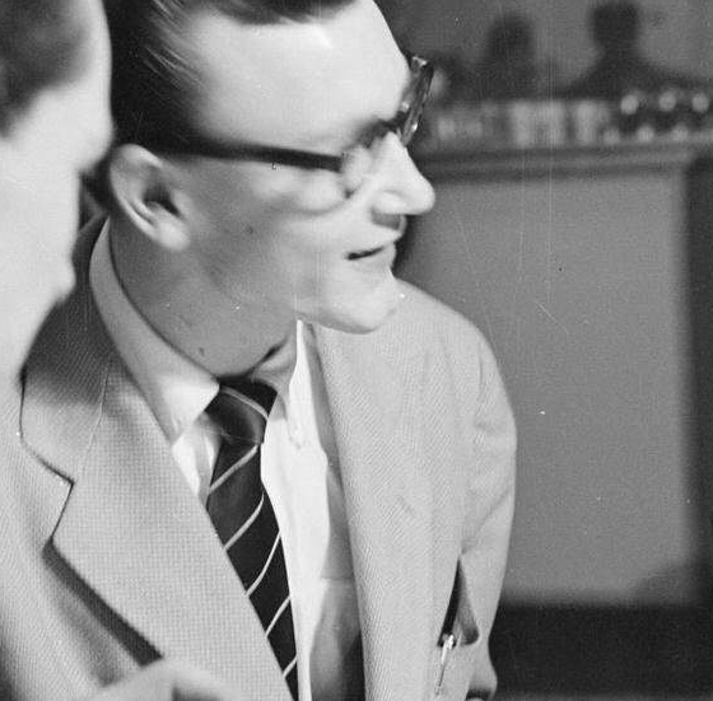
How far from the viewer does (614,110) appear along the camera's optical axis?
4.34 feet

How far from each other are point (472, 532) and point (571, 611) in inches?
3.8

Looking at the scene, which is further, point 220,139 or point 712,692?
point 712,692

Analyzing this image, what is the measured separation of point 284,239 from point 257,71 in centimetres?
11

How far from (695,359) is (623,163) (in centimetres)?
18

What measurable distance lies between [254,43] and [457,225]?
193 millimetres

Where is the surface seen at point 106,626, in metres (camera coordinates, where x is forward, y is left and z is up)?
(1.09, 0.17, -0.19)

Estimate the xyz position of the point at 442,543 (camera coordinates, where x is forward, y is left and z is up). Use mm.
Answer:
(1235, -66, -150)

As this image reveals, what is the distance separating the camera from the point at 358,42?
110 centimetres

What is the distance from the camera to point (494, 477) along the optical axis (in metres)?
1.22

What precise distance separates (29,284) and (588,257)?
1.55ft

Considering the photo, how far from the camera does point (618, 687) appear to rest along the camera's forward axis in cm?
122

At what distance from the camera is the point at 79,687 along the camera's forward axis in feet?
3.53

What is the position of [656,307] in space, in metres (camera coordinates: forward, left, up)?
(1.22, -0.23, 0.03)

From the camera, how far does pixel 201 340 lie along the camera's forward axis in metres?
1.16

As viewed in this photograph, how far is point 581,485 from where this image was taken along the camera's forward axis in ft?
3.99

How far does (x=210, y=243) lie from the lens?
111 cm

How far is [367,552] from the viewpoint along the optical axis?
1.23 m

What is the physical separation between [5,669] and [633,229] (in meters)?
0.55
